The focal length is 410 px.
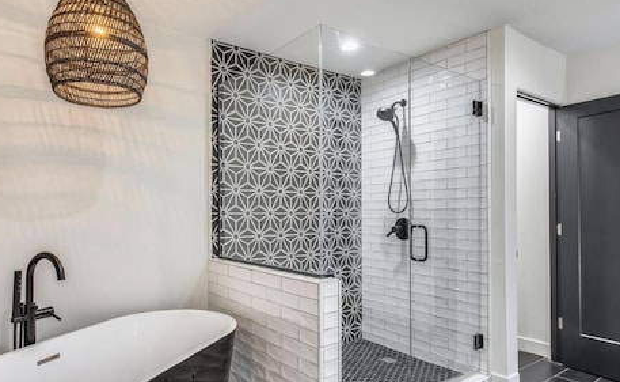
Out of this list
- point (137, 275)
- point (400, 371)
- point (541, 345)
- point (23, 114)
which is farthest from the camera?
point (541, 345)

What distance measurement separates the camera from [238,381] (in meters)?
2.66

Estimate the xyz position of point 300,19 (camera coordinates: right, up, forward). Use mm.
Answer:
(-70, 1165, 2804)

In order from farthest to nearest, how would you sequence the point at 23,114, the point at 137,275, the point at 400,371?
the point at 400,371 > the point at 137,275 > the point at 23,114

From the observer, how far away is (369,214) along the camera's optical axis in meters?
3.52

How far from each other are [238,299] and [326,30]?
1.86 meters

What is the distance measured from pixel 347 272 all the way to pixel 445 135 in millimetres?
1380

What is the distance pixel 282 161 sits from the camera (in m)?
3.21

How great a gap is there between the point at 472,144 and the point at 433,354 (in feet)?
5.37

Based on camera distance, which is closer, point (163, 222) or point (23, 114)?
point (23, 114)

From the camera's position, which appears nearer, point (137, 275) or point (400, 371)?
point (137, 275)

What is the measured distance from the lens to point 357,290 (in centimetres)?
361

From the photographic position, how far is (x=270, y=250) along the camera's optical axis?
3.11m

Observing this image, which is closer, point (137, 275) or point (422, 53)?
point (137, 275)

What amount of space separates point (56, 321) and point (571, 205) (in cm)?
390

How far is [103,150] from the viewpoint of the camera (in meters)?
2.50

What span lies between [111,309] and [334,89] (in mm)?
2276

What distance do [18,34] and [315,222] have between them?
88.1 inches

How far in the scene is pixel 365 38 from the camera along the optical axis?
10.5ft

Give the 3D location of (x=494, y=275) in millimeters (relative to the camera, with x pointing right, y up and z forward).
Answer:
(1330, -611, 3051)

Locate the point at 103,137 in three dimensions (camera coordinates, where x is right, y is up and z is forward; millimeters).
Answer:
(-1299, 332, 2501)

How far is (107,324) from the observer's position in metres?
2.28

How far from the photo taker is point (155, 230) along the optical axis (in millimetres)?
2710
